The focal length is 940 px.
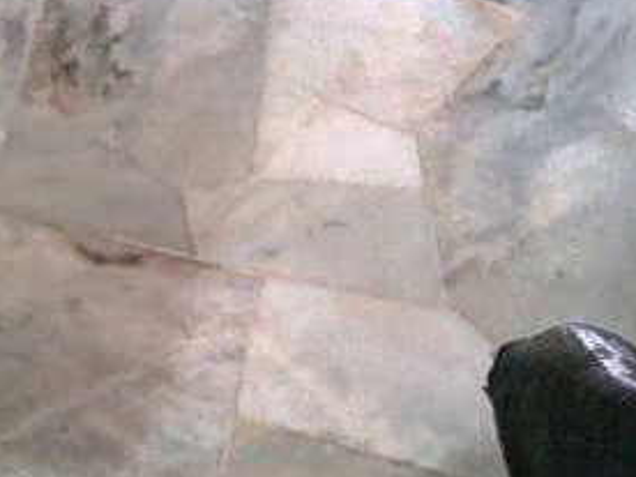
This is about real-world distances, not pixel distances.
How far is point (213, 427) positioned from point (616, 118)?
50.0cm

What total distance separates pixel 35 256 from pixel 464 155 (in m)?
0.456

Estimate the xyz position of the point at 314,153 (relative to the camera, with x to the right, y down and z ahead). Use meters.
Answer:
(-0.006, -0.088, 1.014)

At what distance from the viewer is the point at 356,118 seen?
103.6cm

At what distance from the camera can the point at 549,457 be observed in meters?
0.091

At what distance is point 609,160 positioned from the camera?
95.8 cm

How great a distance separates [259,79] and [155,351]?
0.365 meters

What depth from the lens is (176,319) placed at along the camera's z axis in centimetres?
90.9

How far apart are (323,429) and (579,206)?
0.326 m

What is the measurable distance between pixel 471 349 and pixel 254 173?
0.305m

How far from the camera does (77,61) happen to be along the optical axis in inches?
45.91

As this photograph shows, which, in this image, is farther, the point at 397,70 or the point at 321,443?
the point at 397,70

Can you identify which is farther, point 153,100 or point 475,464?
point 153,100

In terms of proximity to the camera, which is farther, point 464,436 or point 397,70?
point 397,70

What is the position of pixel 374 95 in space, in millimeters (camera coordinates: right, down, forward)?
(57, -151, 1054)

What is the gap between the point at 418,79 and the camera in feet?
3.475

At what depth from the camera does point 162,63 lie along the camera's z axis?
1.138m

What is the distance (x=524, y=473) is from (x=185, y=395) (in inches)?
30.91

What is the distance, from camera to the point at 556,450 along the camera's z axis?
90mm

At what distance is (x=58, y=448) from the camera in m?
0.841

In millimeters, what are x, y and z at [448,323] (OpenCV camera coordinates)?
(115, 79, 871)
